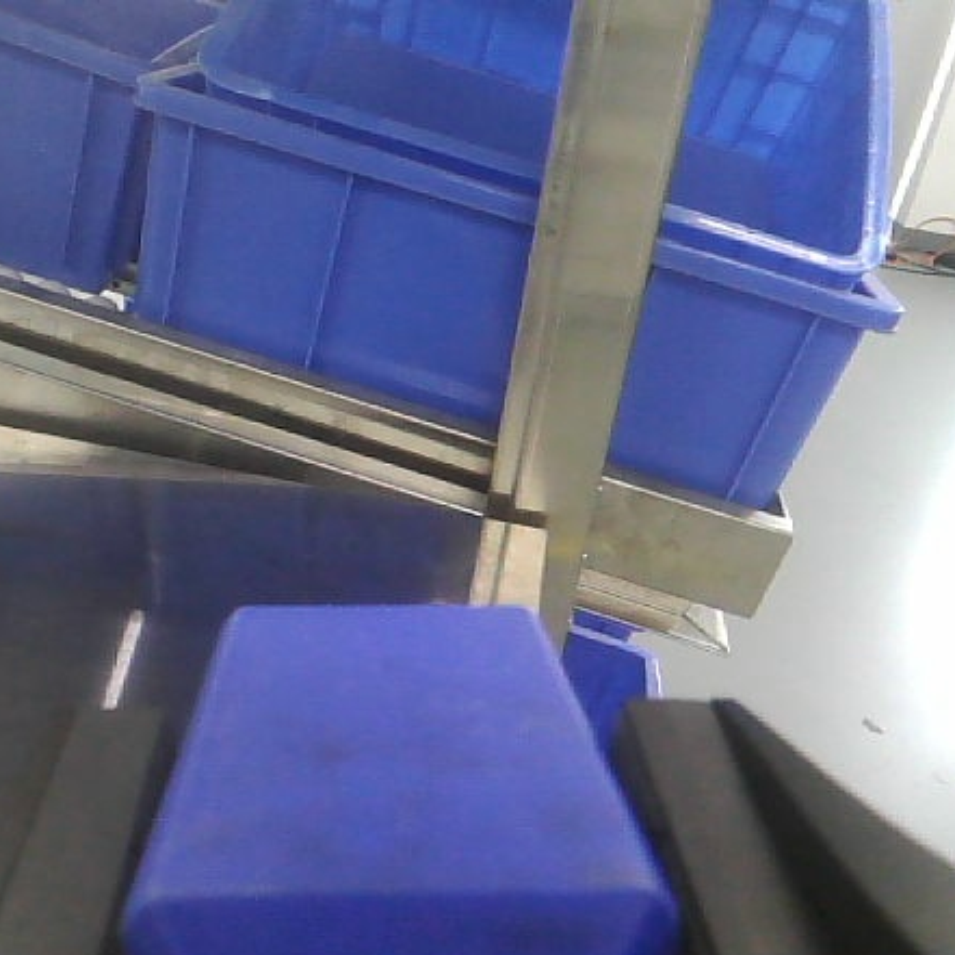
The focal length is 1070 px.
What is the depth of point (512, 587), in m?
0.56
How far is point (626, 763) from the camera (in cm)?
10.3
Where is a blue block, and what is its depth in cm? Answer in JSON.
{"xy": [397, 845], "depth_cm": 8.3}
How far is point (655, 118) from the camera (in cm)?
52.6
